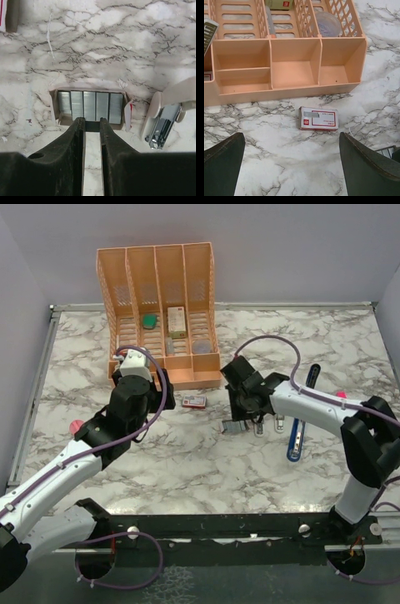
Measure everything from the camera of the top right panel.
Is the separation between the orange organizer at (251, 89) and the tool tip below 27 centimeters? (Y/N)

Y

